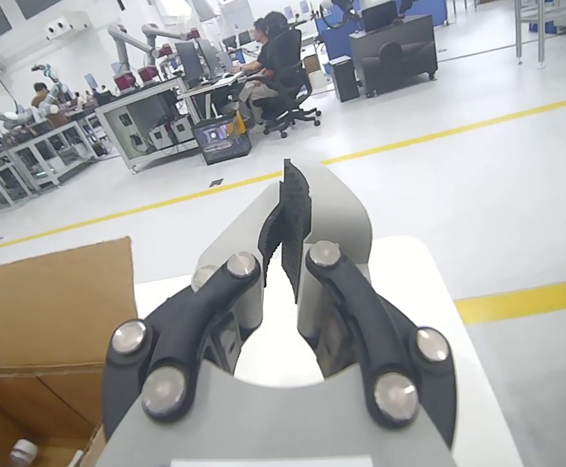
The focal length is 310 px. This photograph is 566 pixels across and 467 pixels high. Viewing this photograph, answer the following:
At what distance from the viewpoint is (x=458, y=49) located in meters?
3.66

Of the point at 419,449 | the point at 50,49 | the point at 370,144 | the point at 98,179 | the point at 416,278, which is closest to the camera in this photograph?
the point at 419,449

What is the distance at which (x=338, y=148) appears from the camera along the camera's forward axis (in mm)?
2476

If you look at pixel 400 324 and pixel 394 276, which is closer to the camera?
pixel 400 324

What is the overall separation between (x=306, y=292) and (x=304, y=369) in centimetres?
37.3

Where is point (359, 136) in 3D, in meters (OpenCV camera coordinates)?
(0.640, -0.819, 2.530)

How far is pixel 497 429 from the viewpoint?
11.79 inches

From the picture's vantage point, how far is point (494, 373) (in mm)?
901

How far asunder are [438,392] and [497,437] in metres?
0.33

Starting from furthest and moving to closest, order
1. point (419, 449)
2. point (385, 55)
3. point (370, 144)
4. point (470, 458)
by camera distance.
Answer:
point (385, 55) → point (370, 144) → point (470, 458) → point (419, 449)

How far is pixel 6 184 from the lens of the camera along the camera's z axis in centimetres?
403.6

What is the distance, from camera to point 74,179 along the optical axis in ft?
13.79

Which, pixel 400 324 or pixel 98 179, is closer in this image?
pixel 400 324

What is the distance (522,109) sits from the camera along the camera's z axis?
2.04 meters

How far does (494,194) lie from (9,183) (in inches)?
216.00

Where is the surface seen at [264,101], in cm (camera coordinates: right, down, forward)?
(-22.7, -139.8, 311.6)

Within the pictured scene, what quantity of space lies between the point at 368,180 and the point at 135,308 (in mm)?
1824

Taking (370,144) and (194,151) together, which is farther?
(194,151)

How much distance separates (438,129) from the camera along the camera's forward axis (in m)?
2.19

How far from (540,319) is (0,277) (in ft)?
4.30

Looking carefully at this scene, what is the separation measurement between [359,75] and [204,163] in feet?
6.76

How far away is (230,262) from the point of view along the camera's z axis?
0.294 ft

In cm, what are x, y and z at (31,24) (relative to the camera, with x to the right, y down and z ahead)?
(-439.2, -353.9, 459.9)
